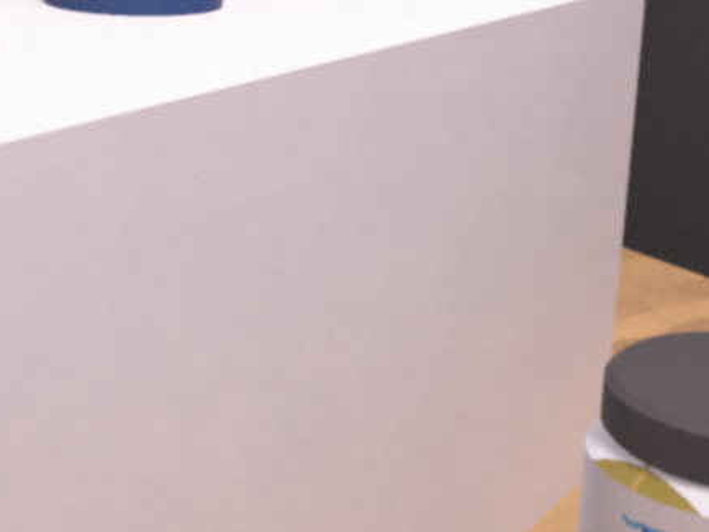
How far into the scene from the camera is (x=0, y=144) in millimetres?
274

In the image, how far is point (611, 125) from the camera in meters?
0.55

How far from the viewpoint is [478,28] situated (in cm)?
43.5

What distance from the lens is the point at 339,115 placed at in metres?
0.38

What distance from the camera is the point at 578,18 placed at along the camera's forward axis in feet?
1.64

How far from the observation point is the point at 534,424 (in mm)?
533

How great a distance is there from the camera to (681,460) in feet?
1.15

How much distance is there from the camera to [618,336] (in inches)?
29.38

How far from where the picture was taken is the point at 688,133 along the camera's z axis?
96.1cm
